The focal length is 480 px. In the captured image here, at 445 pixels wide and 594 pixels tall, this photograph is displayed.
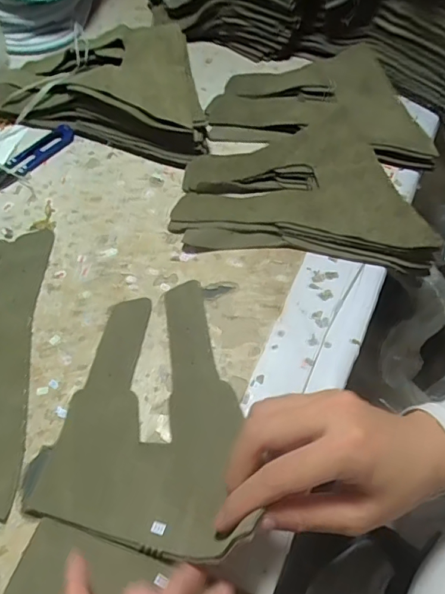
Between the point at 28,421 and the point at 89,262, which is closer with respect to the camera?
the point at 28,421

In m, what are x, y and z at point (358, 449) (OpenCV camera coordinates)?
(0.064, 0.072, 0.223)

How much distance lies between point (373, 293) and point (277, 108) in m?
0.225

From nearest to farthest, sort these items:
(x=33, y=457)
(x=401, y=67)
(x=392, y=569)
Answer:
(x=33, y=457)
(x=392, y=569)
(x=401, y=67)

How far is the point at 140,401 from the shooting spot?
1.035 feet

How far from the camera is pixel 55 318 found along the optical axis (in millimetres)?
351

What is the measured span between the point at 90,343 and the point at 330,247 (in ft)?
0.662

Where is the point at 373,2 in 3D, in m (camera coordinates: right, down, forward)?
(0.148, -0.287, 0.472)

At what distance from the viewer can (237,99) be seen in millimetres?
490

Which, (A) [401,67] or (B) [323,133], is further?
(A) [401,67]

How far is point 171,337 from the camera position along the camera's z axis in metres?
0.344

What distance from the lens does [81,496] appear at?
278mm

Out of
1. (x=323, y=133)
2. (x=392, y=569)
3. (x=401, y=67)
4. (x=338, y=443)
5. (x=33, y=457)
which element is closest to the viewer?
(x=338, y=443)

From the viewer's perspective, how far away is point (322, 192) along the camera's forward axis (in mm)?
403

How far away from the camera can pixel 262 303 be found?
1.190 feet

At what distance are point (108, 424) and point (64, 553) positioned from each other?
76 mm

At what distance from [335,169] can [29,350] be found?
0.285 meters

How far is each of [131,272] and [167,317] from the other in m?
0.052

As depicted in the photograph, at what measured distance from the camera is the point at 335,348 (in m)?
0.343

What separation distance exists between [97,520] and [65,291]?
0.557 feet

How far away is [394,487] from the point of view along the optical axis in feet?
0.769

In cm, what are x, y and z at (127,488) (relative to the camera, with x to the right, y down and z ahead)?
(-5.7, 11.4, 28.0)

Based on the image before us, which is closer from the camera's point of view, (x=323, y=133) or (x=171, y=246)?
(x=171, y=246)
